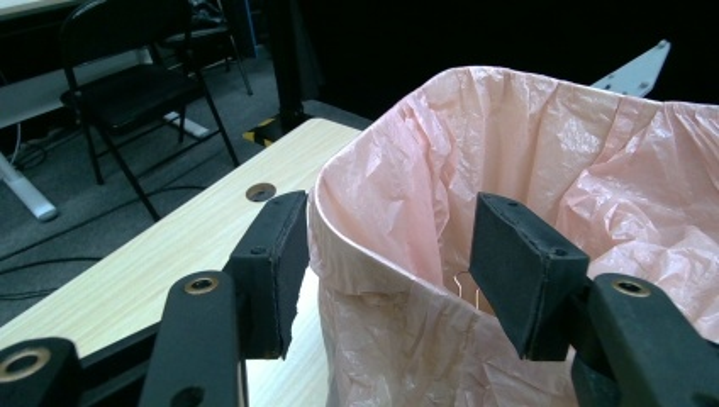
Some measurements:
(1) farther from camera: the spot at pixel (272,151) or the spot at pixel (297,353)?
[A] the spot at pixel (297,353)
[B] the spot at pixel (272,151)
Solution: [B] the spot at pixel (272,151)
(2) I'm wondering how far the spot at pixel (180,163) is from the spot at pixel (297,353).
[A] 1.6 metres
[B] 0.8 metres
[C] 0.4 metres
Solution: [A] 1.6 metres
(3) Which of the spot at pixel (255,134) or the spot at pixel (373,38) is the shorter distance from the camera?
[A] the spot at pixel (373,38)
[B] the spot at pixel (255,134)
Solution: [A] the spot at pixel (373,38)
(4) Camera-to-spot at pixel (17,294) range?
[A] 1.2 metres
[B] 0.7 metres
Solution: [A] 1.2 metres
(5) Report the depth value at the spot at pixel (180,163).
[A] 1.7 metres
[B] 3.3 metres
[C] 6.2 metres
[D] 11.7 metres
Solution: [A] 1.7 metres
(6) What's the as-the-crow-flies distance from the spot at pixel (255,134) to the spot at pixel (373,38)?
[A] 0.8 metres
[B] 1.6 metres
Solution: [A] 0.8 metres
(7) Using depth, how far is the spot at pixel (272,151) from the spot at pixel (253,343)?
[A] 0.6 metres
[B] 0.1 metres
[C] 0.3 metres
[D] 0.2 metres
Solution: [A] 0.6 metres
